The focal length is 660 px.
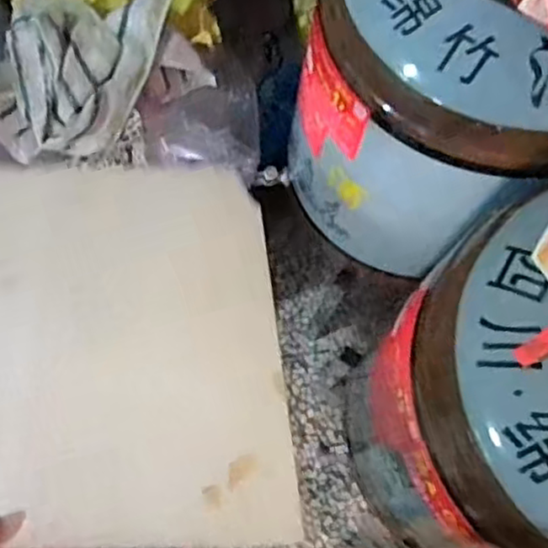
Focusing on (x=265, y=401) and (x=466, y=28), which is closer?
(x=265, y=401)

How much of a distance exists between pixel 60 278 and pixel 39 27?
0.47 metres

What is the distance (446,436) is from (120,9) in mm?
693

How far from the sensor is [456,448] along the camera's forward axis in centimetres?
58.1

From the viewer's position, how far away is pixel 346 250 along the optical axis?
1.00m

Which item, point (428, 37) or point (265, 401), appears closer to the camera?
point (265, 401)

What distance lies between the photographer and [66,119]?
869mm

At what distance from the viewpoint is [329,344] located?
1.39 metres

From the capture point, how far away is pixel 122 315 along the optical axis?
22.22 inches

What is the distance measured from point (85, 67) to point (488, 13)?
1.619ft

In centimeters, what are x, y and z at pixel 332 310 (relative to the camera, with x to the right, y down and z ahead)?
(11.4, 7.9, 141.2)

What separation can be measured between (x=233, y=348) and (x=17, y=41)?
57.8 cm

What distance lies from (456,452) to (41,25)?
734 mm

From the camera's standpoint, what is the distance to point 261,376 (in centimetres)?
54.6

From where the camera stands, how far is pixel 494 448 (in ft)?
1.82

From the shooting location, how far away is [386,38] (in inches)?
26.11

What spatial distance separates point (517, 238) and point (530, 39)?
0.18 metres

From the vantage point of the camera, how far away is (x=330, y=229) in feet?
3.22

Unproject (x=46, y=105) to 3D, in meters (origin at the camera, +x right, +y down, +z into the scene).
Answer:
(-0.307, -0.224, 0.867)

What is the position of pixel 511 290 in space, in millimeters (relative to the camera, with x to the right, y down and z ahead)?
(193, 16, 585)
